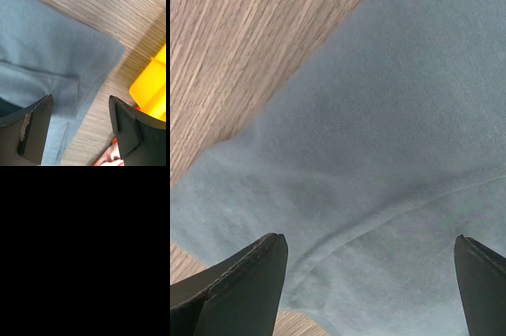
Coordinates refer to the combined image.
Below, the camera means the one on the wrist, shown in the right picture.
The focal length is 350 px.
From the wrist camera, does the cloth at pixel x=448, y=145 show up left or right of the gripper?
right

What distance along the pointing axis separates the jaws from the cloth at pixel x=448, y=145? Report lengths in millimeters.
22 millimeters

